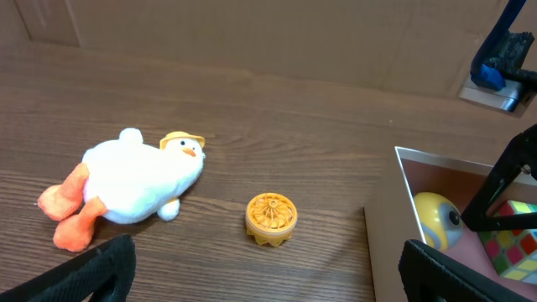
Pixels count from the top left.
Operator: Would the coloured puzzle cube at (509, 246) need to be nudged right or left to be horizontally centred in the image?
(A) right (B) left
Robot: B
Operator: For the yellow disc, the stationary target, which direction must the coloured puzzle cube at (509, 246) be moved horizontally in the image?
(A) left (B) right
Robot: A
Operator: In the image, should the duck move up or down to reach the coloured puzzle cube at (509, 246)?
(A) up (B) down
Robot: B
